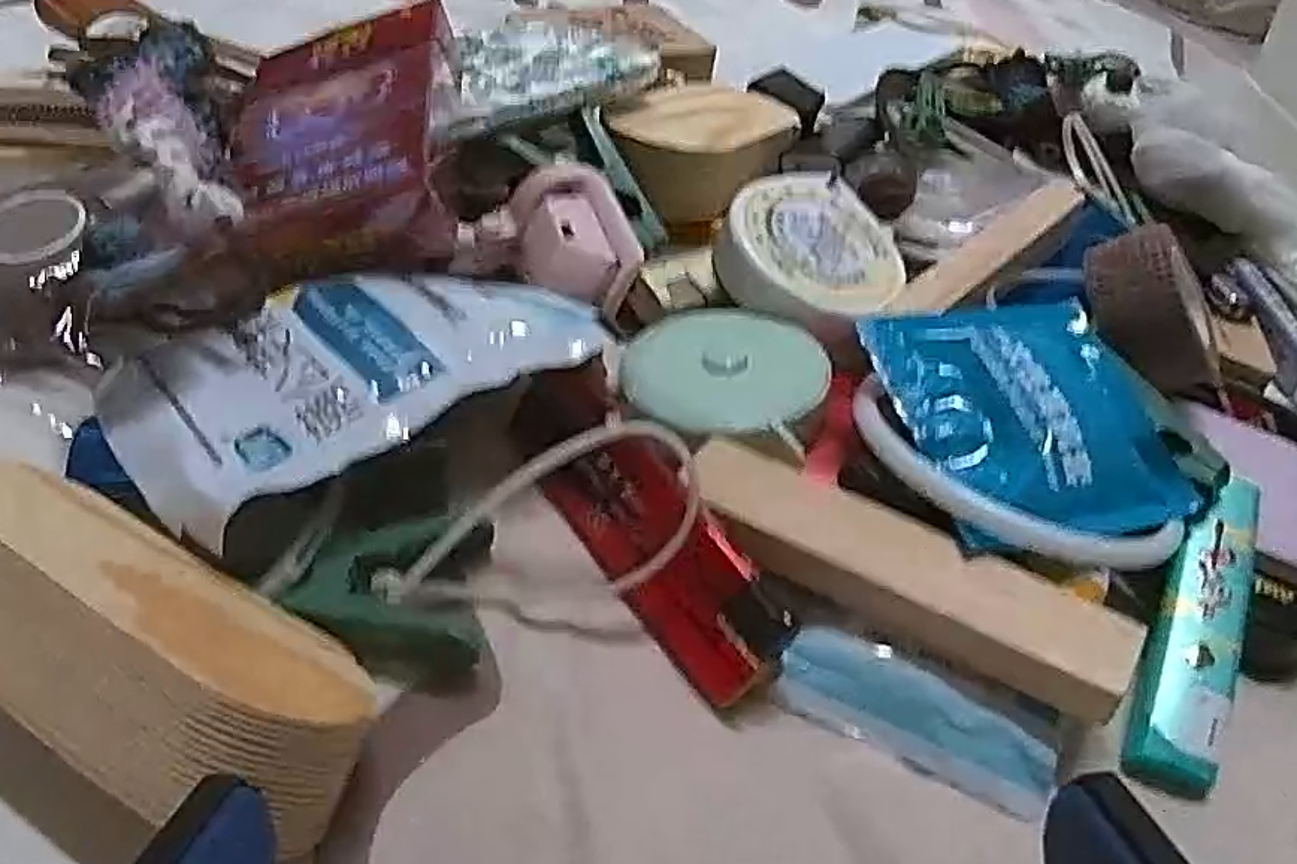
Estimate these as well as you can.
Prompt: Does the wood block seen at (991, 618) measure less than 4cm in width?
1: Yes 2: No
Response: 1

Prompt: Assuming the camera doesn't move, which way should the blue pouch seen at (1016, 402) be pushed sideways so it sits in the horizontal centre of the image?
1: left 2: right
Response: 1

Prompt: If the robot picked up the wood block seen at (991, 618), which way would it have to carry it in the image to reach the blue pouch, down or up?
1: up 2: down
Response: 1

